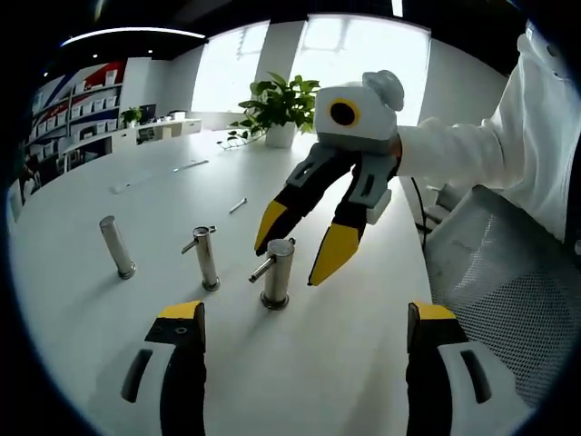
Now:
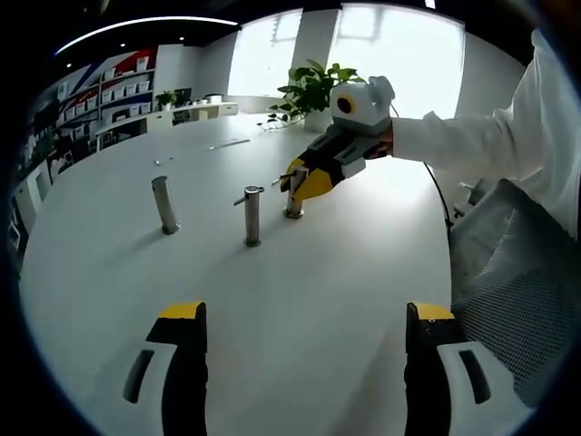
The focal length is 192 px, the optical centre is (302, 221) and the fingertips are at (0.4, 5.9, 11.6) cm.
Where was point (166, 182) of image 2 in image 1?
[114, 223]
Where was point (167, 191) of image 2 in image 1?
[116, 232]
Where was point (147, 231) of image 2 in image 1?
[102, 276]
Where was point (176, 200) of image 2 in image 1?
[130, 239]
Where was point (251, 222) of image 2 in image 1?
[206, 265]
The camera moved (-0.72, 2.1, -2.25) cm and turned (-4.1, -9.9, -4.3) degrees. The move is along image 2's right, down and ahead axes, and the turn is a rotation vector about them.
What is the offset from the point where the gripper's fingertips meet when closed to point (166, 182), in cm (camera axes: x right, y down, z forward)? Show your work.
Same point in image 1: (114, 223)
Lens distortion: too large to triangulate
Depth: about 16.3 cm
Right of the camera: about -14.4 cm
Down from the camera: about -4.2 cm
Offset = (right, down, depth) - fingertips = (-14.4, -4.2, 16.3) - (0.4, 5.9, 11.6) = (-14.8, -10.1, 4.7) cm
Between the fingers? no
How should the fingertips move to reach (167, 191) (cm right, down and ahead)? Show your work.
Same point in image 1: (116, 232)
Lens distortion: too large to triangulate
Depth: about 16.7 cm
Right of the camera: about -14.5 cm
Down from the camera: about -3.3 cm
Offset = (right, down, depth) - fingertips = (-14.5, -3.3, 16.7) - (0.4, 5.9, 11.6) = (-14.9, -9.2, 5.1) cm
Between the fingers? no
